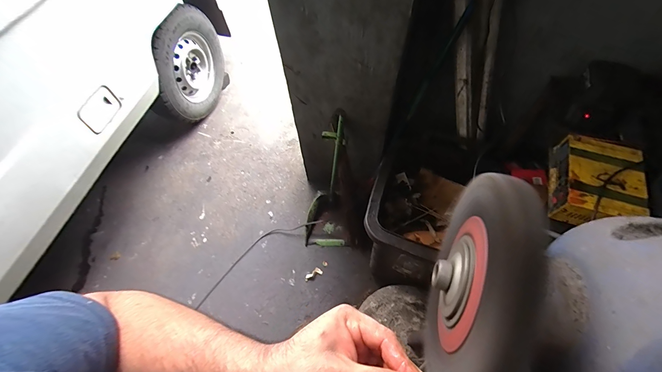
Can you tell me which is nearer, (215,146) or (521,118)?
(521,118)

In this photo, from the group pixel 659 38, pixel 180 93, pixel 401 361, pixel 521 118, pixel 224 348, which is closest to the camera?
pixel 401 361

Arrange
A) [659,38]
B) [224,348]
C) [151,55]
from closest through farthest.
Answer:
[224,348] < [659,38] < [151,55]

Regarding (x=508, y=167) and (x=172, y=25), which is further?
(x=172, y=25)

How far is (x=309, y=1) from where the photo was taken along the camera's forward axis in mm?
762

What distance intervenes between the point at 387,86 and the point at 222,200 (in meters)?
1.29

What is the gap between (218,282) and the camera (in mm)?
1514

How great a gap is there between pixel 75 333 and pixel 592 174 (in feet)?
2.72

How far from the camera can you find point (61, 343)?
232mm

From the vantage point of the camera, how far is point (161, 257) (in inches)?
66.06

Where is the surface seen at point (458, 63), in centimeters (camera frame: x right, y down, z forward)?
(37.7, -36.4, 89.0)

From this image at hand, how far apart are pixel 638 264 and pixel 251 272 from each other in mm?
1500

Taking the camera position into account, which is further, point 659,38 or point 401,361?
point 659,38

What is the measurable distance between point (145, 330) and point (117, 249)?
5.849 ft

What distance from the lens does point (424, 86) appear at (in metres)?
0.94

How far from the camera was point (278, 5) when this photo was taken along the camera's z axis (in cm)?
82.7

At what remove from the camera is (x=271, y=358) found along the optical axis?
0.814 feet

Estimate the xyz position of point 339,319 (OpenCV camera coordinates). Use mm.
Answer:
(7, 114, 258)

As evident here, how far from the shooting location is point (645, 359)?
0.14 m

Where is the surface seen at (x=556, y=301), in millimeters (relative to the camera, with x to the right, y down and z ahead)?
(126, 64, 167)

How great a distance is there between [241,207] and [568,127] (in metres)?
1.58

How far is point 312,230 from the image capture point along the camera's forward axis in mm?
1597

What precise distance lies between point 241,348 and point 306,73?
894 millimetres
